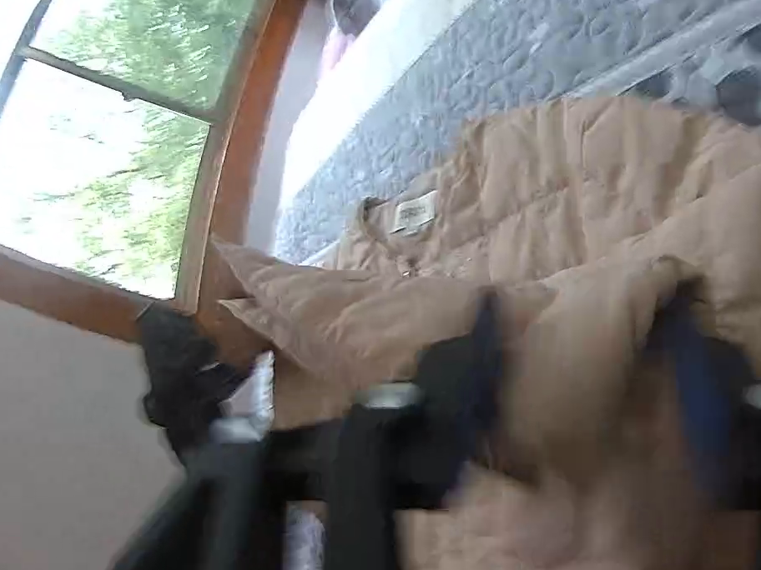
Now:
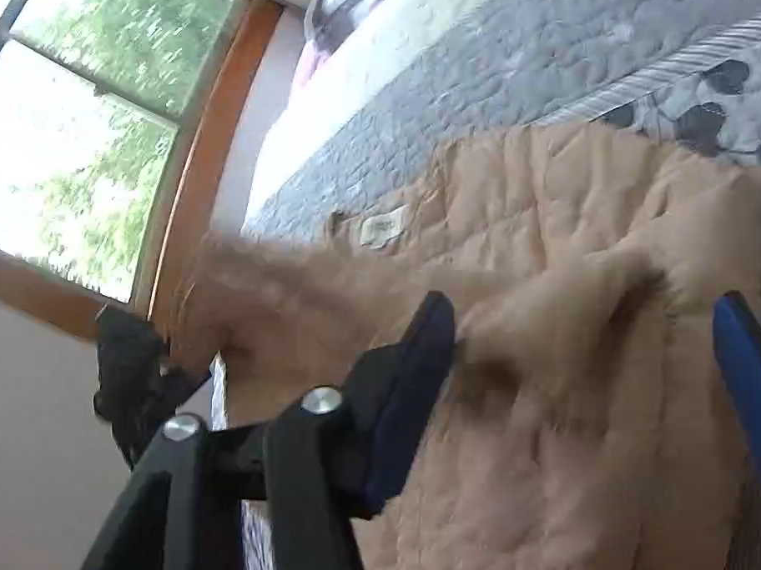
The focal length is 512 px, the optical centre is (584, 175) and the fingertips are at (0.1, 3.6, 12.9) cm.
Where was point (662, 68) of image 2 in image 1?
[698, 31]
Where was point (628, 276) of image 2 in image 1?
[671, 267]
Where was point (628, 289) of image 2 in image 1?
[668, 283]
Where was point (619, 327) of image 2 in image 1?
[663, 325]
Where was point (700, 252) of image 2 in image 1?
[746, 236]
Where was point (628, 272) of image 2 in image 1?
[671, 263]
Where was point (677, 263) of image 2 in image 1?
[722, 250]
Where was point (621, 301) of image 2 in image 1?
[660, 296]
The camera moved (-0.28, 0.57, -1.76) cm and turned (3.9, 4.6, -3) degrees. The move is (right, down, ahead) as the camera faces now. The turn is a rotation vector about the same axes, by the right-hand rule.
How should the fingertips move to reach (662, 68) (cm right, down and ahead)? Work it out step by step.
Match in image 1: (698, 31)
Lens distortion: small
Without the rotation = (698, 31) rotated by (-3.9, -4.6, 3) degrees = (660, 75)
Parallax in y = 75 - 68 = 7 px, too small to triangulate
Depth ~ 26.4 cm
Right of the camera = (x - centre x) * depth / focal length = (662 - 584) * 26.4 / 512 = 4.0 cm
Down from the camera = (y - centre y) * depth / focal length = (68 - 175) * 26.4 / 512 = -5.5 cm
From the fingertips = (right, down, depth) - fingertips = (4.0, -5.5, 26.4) - (0.1, 3.6, 12.9) = (3.9, -9.1, 13.5) cm
If I closed now, would that point be between the fingertips? no
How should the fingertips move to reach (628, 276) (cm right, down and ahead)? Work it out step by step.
Match in image 1: (671, 267)
Lens distortion: small
Without the rotation = (671, 267) rotated by (-3.9, -4.6, 3) degrees = (624, 306)
Parallax in y = 306 - 276 = 30 px
Pixels from centre = 306 - 175 = 131 px
Depth = (focal length * move down - pixels from centre * move ahead) / parallax = (512 * 0.57 - 131 * (-1.76)) / 30 = (291.84 - (-230.56)) / 30 = 522.4 / 30 = 17.4 cm
Right of the camera = (x - centre x) * depth / focal length = (628 - 584) * 17.4 / 512 = 1.5 cm
Down from the camera = (y - centre y) * depth / focal length = (276 - 175) * 17.4 / 512 = 3.4 cm
From the fingertips = (right, down, depth) - fingertips = (1.5, 3.4, 17.4) - (0.1, 3.6, 12.9) = (1.4, -0.2, 4.5) cm
If I closed now, would that point be between the fingertips? no
